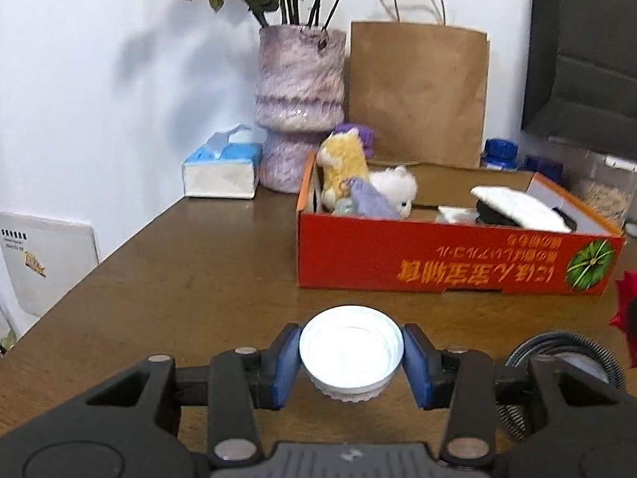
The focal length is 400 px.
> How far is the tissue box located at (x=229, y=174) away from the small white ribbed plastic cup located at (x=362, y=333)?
In the real scene, the tissue box located at (x=229, y=174) and the small white ribbed plastic cup located at (x=362, y=333) are separated by 17 in, point to point.
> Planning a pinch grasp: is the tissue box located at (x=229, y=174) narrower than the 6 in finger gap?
Yes.
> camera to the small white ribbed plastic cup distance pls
The distance from the camera to the small white ribbed plastic cup is 5 in.
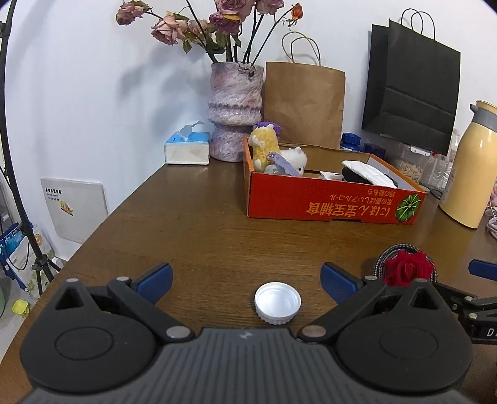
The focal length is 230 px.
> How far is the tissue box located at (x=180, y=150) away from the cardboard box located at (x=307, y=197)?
In the real scene, the tissue box located at (x=180, y=150) and the cardboard box located at (x=307, y=197) are separated by 12 in, point to point.
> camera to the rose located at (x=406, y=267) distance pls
The distance from the camera to the rose located at (x=406, y=267) is 7 in.
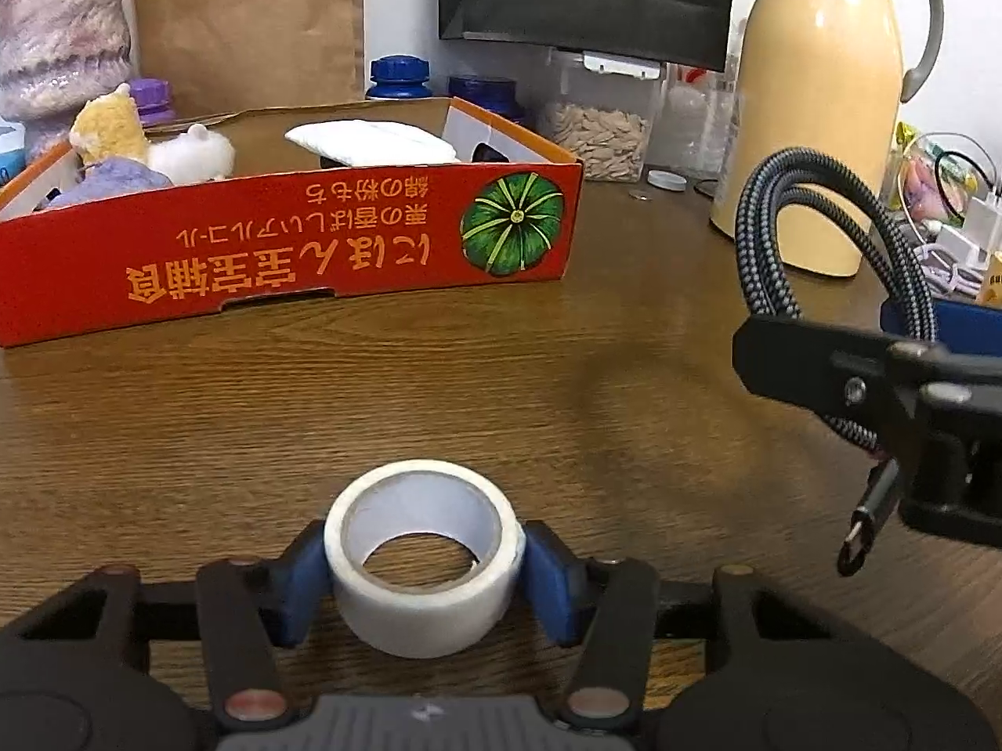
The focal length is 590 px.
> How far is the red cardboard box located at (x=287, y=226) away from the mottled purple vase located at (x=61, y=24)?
In the real scene, the red cardboard box located at (x=287, y=226) and the mottled purple vase located at (x=61, y=24) are separated by 13 in, point to point.
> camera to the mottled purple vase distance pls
The distance from the camera to the mottled purple vase is 13 in.
